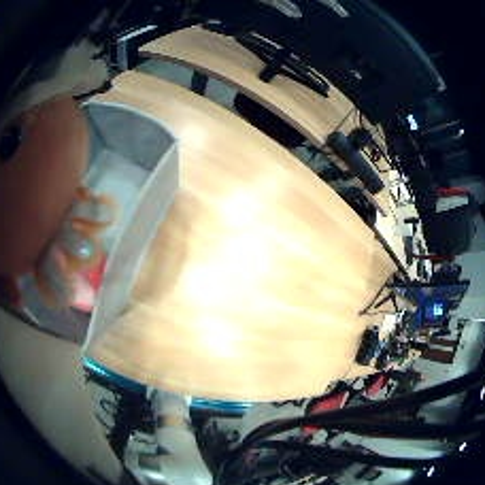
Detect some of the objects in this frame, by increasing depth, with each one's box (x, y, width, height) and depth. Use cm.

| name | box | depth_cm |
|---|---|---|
| gray storage bin | [85, 102, 94, 240] | 24.0 |
| wooden desk | [87, 72, 307, 328] | 37.7 |
| black office chair | [234, 94, 70, 55] | 70.0 |
| black office chair | [338, 187, 39, 41] | 133.3 |

